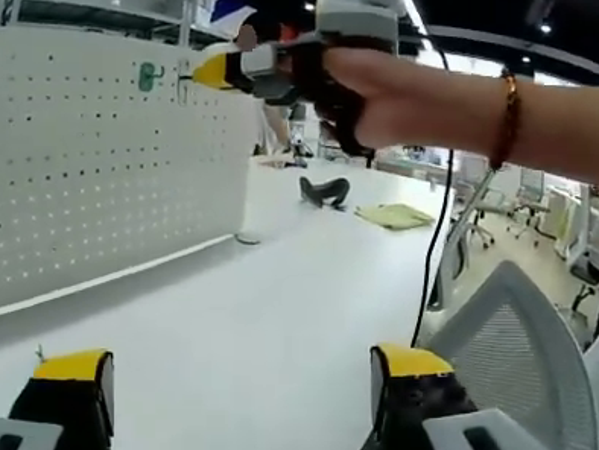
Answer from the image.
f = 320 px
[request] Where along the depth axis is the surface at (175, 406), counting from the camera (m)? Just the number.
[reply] 0.262
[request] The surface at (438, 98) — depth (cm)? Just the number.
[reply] 17.4
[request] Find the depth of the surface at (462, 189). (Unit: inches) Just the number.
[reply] 130.7
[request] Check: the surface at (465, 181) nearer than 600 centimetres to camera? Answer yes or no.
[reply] yes
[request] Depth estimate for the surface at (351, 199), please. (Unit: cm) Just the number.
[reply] 117.7
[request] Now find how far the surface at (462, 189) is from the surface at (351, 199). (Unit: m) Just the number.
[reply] 2.742
